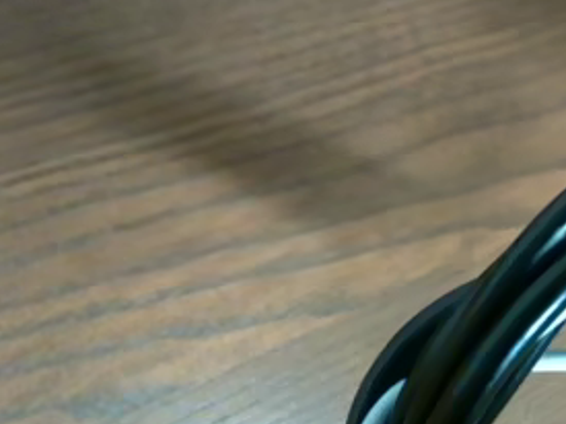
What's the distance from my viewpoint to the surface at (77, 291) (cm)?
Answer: 25.0
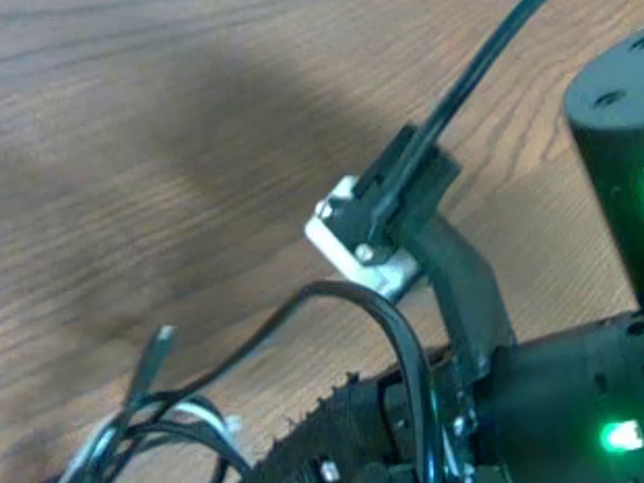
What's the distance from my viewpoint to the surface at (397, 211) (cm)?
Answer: 20.5
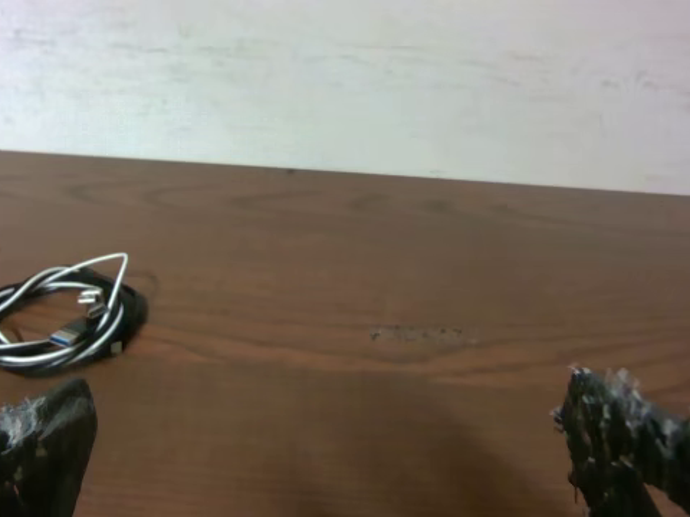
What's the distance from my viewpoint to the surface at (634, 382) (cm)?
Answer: 33.4
